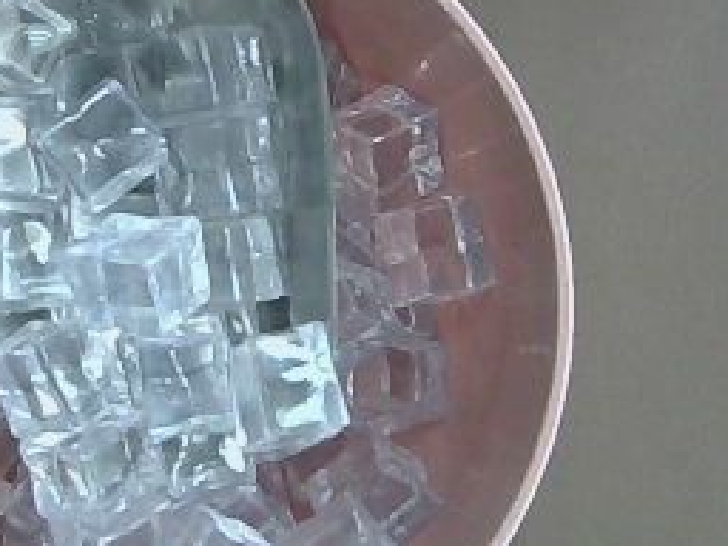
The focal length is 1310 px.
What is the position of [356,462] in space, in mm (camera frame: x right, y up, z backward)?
(-2, -45, -324)

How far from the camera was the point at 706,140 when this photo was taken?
0.382 metres

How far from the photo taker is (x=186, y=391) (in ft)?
0.929

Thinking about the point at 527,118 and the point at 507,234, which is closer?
the point at 527,118

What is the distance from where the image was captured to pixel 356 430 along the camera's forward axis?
330 mm

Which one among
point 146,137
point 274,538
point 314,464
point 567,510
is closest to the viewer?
point 146,137

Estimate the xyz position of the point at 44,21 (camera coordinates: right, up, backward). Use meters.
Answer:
(-0.070, 0.055, -0.281)

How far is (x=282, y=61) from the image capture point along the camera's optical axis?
284 mm

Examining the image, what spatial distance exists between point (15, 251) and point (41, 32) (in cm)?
4.9

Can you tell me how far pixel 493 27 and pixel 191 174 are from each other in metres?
0.129

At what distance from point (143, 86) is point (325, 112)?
43 millimetres

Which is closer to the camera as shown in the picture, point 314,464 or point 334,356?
point 334,356

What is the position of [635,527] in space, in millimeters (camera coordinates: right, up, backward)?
(73, -69, -383)

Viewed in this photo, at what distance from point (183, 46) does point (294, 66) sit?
27mm

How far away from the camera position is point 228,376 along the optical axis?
28.4 cm

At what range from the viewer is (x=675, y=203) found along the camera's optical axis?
382 mm

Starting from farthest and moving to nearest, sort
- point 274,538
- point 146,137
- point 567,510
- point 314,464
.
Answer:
point 567,510, point 314,464, point 274,538, point 146,137

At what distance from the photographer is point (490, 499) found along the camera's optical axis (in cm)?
29.8

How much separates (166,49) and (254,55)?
20mm

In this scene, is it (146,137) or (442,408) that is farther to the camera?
(442,408)

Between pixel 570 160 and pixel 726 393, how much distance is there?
0.076m

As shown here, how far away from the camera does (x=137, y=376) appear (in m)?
0.284

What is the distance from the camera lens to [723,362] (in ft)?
1.258
